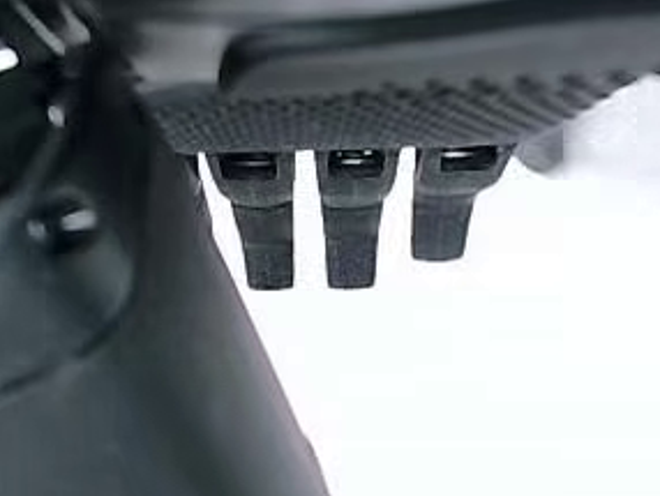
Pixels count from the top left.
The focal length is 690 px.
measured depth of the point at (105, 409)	2.4 inches.
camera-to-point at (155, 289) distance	2.5 inches.
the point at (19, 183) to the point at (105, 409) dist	0.8 inches.
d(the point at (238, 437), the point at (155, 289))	0.8 inches.
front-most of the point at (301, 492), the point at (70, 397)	The point at (70, 397).
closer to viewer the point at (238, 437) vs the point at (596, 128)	The point at (238, 437).
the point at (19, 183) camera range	2.2 inches.
